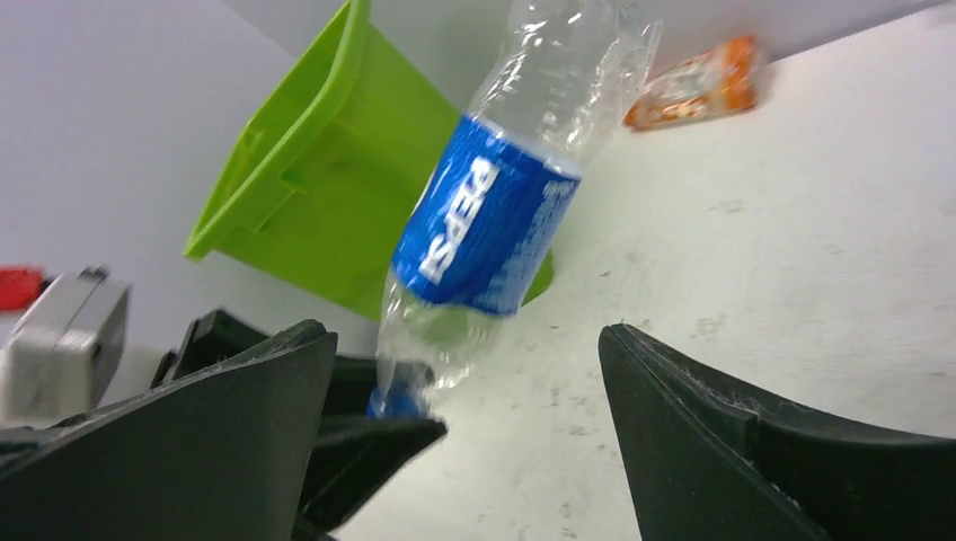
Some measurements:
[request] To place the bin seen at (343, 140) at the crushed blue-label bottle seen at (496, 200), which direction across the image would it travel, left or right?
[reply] right
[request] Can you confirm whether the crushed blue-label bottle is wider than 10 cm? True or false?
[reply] false
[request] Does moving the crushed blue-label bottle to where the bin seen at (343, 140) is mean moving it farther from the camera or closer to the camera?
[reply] farther
